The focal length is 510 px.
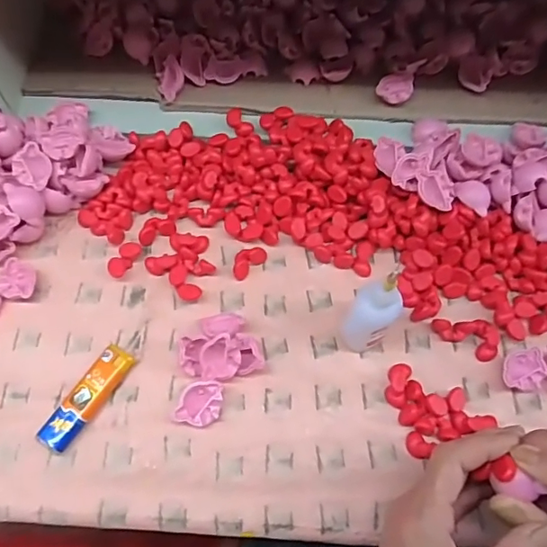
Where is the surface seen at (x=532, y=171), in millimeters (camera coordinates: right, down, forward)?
(205, -81, 402)

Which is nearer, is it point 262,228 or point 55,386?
point 55,386

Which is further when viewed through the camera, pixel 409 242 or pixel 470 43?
pixel 470 43

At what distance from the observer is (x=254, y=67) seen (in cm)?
47.7

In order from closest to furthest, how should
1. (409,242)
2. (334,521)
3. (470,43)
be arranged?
(334,521)
(409,242)
(470,43)

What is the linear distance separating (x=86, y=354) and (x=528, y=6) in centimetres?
51.3

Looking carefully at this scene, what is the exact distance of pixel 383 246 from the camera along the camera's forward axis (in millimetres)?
407

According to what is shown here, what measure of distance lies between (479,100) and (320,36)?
0.16 meters

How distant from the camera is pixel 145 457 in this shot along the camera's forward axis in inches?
13.76

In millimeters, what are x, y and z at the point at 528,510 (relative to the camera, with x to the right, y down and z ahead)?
(145, 134, 288)

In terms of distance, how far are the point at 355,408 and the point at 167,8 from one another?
0.41m

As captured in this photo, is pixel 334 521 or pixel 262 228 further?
pixel 262 228

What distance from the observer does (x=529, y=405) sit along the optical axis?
364 mm

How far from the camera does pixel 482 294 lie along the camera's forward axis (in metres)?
0.40

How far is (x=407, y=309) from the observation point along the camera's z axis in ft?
1.30

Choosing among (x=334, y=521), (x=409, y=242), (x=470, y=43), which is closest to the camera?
(x=334, y=521)

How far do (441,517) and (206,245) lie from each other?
0.26 m

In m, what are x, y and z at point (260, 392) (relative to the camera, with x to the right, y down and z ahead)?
(-0.009, 0.086, 0.367)

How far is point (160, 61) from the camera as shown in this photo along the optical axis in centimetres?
47.0

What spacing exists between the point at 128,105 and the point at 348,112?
0.667 feet

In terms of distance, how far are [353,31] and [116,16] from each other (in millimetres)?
228

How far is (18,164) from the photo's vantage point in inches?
15.80

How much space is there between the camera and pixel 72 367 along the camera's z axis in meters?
0.37
